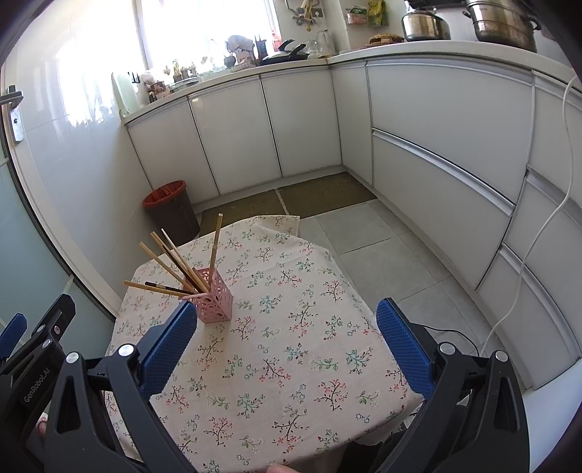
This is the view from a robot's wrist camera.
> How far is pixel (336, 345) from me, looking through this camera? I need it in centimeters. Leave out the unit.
35.9
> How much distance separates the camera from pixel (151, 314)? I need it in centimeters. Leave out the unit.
48.0
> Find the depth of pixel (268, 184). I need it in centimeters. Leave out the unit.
137.2
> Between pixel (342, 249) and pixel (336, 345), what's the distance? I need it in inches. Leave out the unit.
23.1
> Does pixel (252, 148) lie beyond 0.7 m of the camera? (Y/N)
Y
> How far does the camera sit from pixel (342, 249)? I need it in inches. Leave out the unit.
35.8
